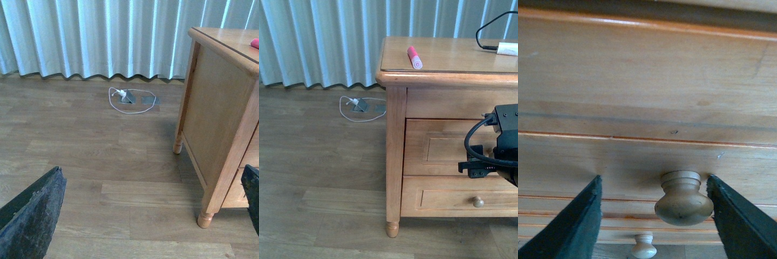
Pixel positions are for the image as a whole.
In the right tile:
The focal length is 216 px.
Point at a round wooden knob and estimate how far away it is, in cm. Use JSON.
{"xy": [682, 199], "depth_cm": 8.8}
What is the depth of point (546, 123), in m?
0.065
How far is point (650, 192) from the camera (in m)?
0.114
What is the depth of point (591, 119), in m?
0.064
